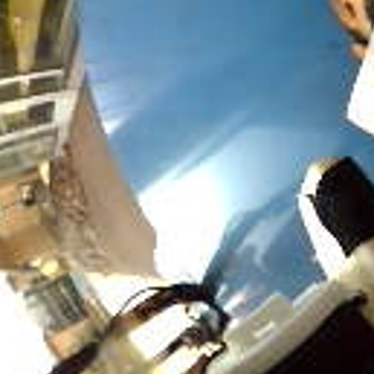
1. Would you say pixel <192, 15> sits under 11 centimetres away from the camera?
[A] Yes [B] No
[B] No
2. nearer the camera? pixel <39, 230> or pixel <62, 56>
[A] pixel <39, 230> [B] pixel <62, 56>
[B] pixel <62, 56>
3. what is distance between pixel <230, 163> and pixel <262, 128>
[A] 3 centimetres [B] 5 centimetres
[B] 5 centimetres
